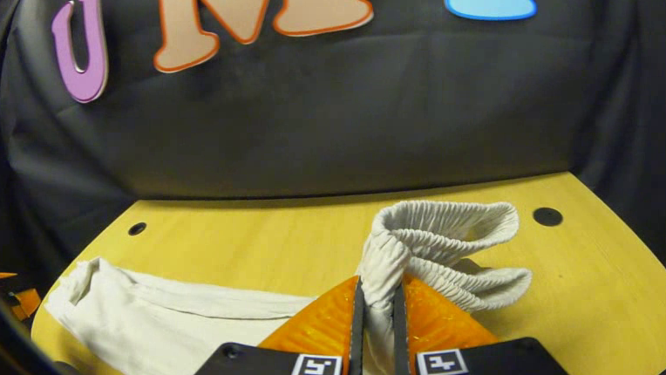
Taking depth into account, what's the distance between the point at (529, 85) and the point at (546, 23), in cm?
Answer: 13.4
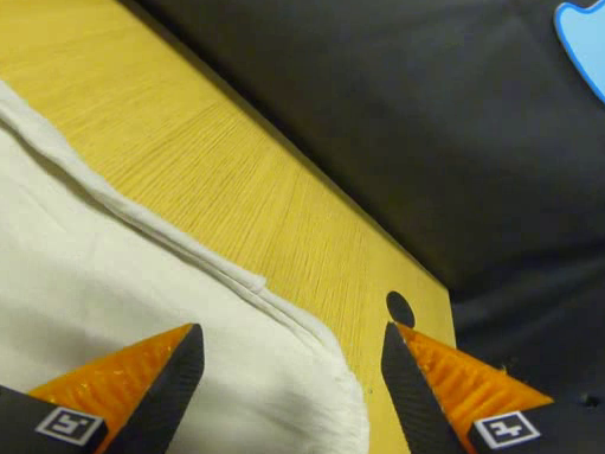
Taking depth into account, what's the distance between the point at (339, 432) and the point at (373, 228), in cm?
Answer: 30.5
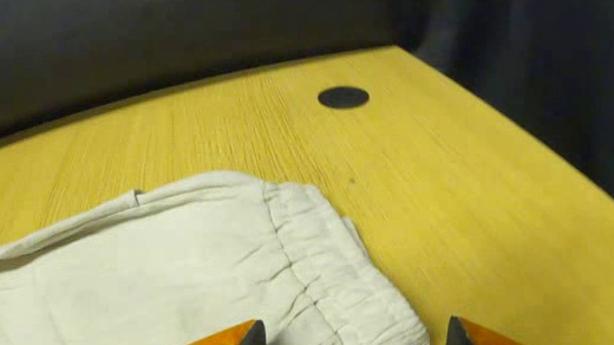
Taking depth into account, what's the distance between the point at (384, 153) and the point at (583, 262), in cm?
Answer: 16.8
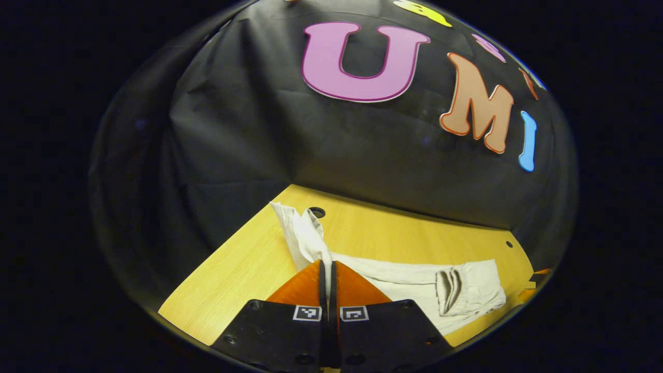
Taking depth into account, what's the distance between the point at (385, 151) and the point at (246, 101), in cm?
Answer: 47.0
